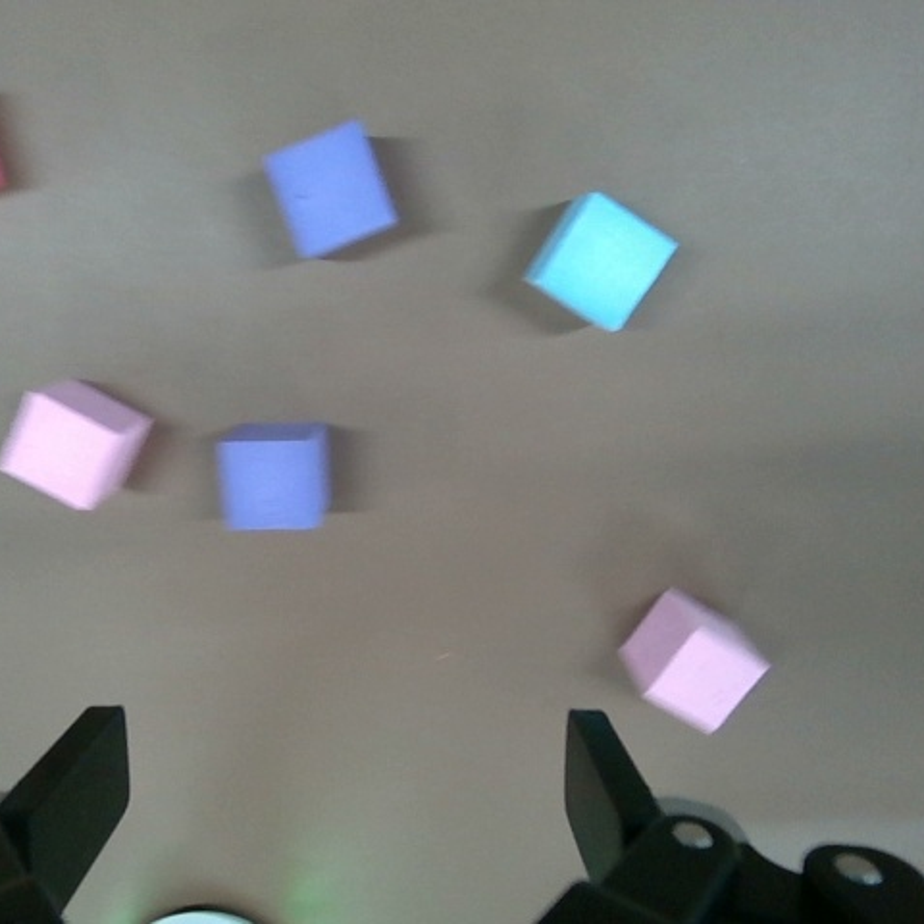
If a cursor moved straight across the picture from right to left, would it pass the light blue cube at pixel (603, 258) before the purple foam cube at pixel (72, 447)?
Yes.
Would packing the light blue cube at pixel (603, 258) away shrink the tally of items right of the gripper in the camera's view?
Yes.
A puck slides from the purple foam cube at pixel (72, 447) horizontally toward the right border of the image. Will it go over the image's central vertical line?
Yes.
